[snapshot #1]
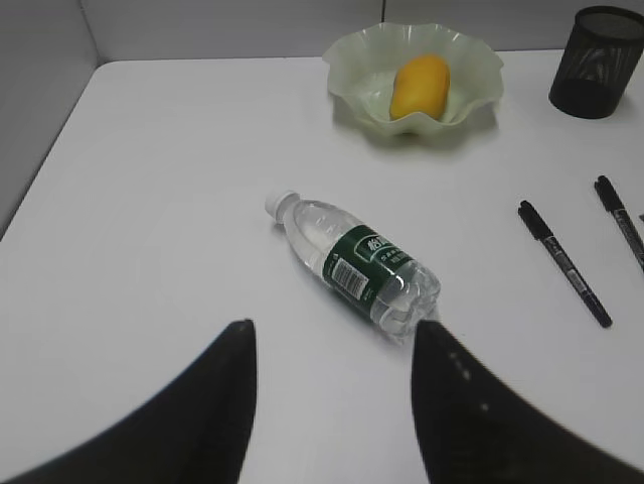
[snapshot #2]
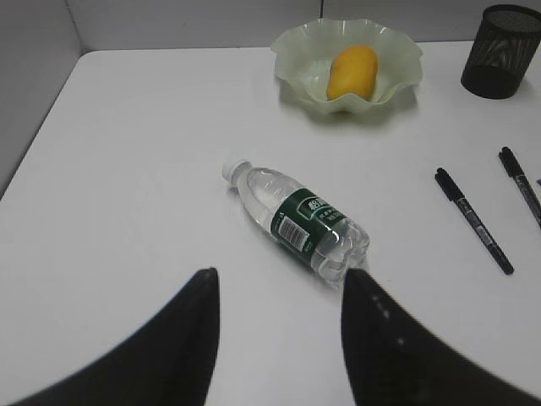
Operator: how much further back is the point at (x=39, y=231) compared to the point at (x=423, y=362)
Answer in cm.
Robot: Roughly 36.5 cm farther from the camera.
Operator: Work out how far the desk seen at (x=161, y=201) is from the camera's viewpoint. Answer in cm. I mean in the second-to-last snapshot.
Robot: I'd say 50.2 cm.
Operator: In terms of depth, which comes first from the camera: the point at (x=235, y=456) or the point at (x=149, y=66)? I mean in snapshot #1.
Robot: Looks like the point at (x=235, y=456).
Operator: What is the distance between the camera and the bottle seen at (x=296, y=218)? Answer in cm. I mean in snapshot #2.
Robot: Somewhere near 38.3 cm.
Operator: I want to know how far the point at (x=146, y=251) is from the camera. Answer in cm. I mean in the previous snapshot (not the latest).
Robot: Roughly 45.8 cm.
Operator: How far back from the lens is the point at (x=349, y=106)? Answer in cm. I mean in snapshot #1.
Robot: Around 55.8 cm.
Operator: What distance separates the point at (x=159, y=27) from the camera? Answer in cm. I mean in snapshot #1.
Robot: 66.3 cm, roughly.
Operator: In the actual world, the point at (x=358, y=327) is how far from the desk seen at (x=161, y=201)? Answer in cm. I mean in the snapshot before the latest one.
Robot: They're about 24.2 cm apart.
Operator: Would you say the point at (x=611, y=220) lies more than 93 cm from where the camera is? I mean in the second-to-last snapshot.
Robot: no
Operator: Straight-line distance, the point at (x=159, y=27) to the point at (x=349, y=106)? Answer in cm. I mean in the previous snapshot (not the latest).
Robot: I get 29.7 cm.
